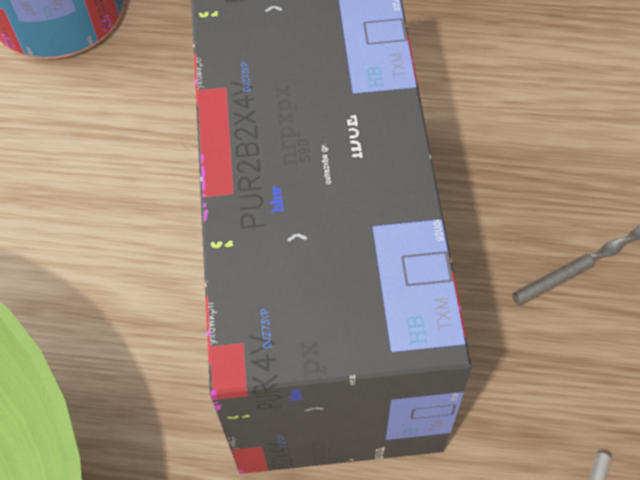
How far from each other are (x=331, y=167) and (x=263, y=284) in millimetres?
38

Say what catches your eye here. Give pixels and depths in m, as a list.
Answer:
- box [322, 236]: 0.238 m

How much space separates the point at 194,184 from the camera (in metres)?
0.333

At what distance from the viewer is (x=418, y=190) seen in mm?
244

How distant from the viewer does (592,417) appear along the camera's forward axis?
28.9cm

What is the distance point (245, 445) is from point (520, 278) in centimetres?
11.2

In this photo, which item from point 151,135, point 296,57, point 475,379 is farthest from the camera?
point 151,135

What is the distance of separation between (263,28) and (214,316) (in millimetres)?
92

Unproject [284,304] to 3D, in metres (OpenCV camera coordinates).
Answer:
(-0.009, 0.016, 0.229)

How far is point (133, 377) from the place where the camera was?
0.299 metres

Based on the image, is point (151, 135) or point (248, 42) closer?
point (248, 42)

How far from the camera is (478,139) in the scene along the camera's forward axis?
13.37 inches

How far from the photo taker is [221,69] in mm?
265

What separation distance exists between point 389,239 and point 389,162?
0.023 metres

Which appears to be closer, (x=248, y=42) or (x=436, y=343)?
(x=436, y=343)

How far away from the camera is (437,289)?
0.230 metres

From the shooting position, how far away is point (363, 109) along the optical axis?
0.257 metres

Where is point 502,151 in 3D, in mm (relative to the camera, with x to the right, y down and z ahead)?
(66, -32, 337)
